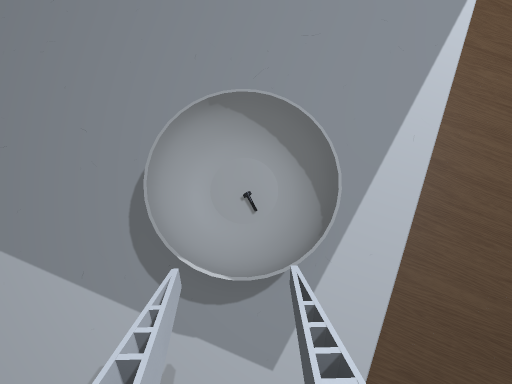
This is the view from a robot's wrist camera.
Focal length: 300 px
Input: The surface at (362,348) is the target. How far do I shift sideways and vertically to align?
Output: 12.4 cm to the right; 18.3 cm down.
Input: The surface at (202,132) vs. the surface at (14,367) — which is nearer the gripper?
Output: The surface at (202,132).
Input: gap between jaw tips and the bolt seen at (250,200)?
Output: 18.7 cm.
